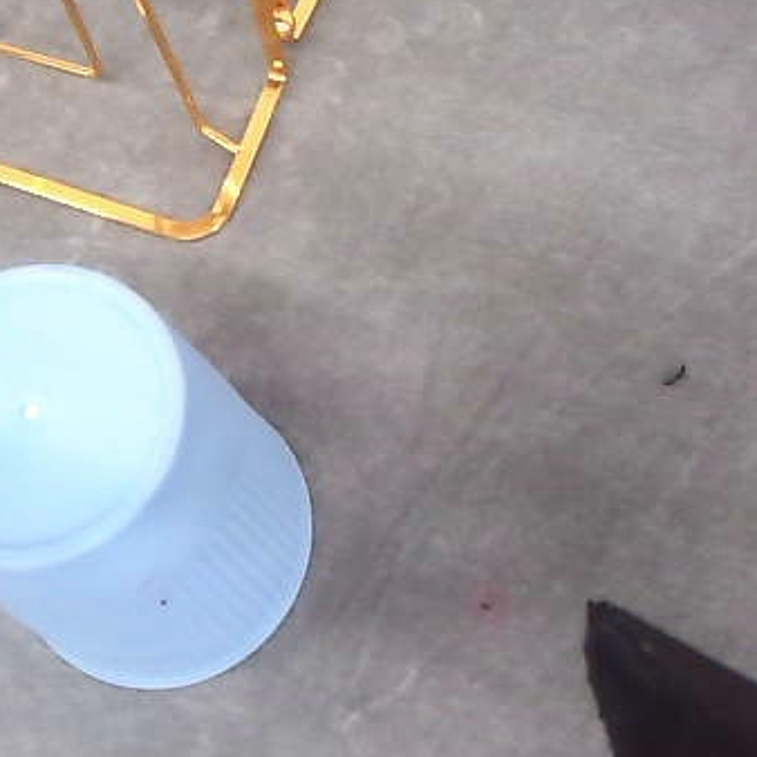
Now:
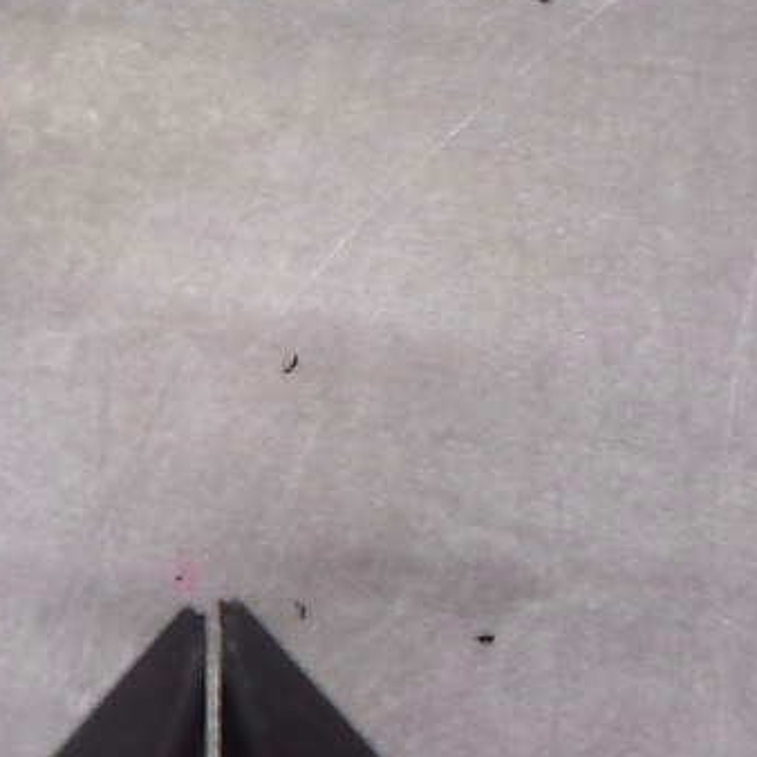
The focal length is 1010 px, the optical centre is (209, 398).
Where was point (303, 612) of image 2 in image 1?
hidden
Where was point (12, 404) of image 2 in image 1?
[323, 355]
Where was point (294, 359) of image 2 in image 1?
[680, 369]
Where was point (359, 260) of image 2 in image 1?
out of view
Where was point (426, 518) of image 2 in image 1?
out of view
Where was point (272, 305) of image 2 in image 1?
[662, 295]
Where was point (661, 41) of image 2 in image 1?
out of view
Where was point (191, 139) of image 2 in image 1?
[596, 65]
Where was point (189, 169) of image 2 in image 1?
[586, 102]
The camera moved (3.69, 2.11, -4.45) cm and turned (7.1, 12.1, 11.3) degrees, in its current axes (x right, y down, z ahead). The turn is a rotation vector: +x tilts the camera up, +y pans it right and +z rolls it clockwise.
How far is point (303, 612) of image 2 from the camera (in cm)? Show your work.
Same point in image 1: hidden, so can't triangulate
Depth by eye ≈ 29.9 cm
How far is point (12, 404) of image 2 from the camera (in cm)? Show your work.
Same point in image 1: (323, 355)
Lens distortion: small
Without the rotation = (323, 355) rotated by (-7.1, -12.1, -11.3) degrees = (112, 480)
Parallax in x = 112 − 12 = 100 px
Pixels from centre = 112 − 209 = -97 px
Depth = (focal length × move right − pixels from centre × move ahead) ÷ parallax = (1010 × 3.69 − (-97) × (-4.45)) ÷ 100 = (3726.9 − 431.65) ÷ 100 = 3295.25 ÷ 100 = 33.0 cm
